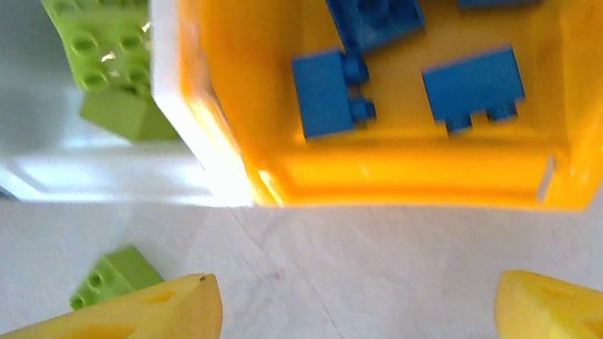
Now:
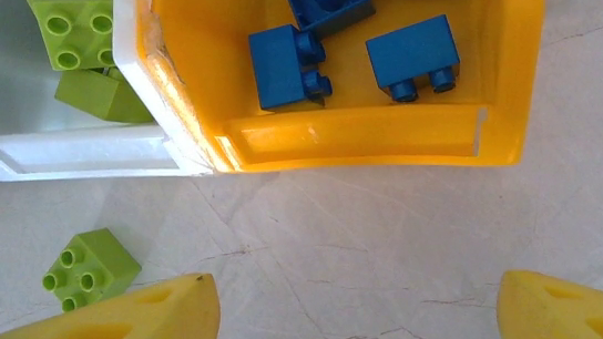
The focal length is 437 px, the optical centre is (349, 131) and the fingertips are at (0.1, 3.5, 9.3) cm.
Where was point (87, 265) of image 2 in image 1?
[115, 288]
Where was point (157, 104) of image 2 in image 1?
[198, 141]
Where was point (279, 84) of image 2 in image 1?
[326, 114]
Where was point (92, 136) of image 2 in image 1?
[121, 160]
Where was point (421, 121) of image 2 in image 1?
[482, 163]
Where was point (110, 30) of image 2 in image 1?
[142, 54]
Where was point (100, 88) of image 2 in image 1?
[127, 107]
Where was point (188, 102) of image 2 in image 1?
[232, 138]
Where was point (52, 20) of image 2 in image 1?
[77, 38]
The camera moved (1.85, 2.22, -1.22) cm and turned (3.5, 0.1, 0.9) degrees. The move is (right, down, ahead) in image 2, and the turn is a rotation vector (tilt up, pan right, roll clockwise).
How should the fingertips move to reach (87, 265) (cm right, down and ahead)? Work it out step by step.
In image 1: (115, 288)
Lens distortion: small
Without the rotation = (115, 288) rotated by (-3.5, -0.1, -0.9) degrees = (111, 323)
Disparity in y = 323 - 265 = 58 px
Pixels from centre = 323 - 131 = 192 px
Depth = (focal length * move down - pixels from centre * move ahead) / disparity = (437 * 2.22 - 192 * (-1.22)) / 58 = (970.14 - (-234.24)) / 58 = 1204.38 / 58 = 20.8 cm
Right of the camera ≈ -12.7 cm
Down from the camera ≈ 6.5 cm
Offset = (right, down, depth) - fingertips = (-12.7, 6.5, 20.8) - (0.1, 3.5, 9.3) = (-12.8, 3.0, 11.5) cm
If I closed now, would that point be between the fingertips? no
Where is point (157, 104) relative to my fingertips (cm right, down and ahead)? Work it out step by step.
In image 1: (198, 141)
Lens distortion: small
Without the rotation = (198, 141) rotated by (-3.5, -0.1, -0.9) degrees = (197, 170)
Disparity in y = 170 - 104 = 66 px
Pixels from centre = 170 - 131 = 39 px
Depth = (focal length * move down - pixels from centre * move ahead) / disparity = (437 * 2.22 - 39 * (-1.22)) / 66 = (970.14 - (-47.58)) / 66 = 1017.72 / 66 = 15.4 cm
Right of the camera = (x - centre x) * depth / focal length = (157 - 349) * 15.4 / 437 = -6.8 cm
Down from the camera = (y - centre y) * depth / focal length = (104 - 131) * 15.4 / 437 = -1.0 cm
Offset = (right, down, depth) - fingertips = (-6.8, -1.0, 15.4) - (0.1, 3.5, 9.3) = (-6.9, -4.5, 6.1) cm
If I closed now, would that point be between the fingertips? no
